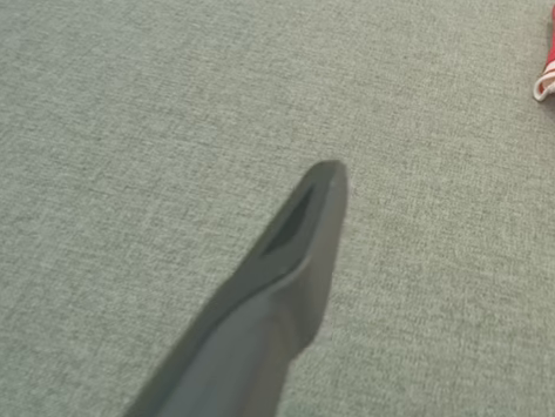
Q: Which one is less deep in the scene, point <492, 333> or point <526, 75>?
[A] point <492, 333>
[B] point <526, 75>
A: [A]
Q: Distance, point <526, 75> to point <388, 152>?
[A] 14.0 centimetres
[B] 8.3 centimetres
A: [B]
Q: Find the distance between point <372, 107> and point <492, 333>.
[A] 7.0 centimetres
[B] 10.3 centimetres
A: [B]
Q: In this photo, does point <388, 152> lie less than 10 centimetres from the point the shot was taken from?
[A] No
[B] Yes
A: [A]
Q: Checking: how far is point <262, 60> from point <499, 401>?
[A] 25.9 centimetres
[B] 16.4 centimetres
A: [B]
